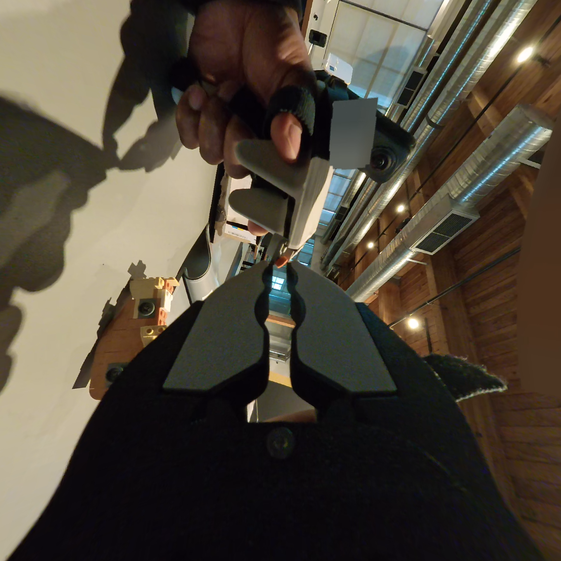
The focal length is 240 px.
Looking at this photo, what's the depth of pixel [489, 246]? Approximately 291.1 cm.
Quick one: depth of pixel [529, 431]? Approximately 205.3 cm.
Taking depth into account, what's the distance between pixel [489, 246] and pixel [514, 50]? Approximately 275.3 cm.
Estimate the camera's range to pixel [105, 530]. Approximately 3.9 cm.
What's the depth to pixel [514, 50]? Approximately 318.0 cm.
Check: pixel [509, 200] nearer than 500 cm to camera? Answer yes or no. Yes.
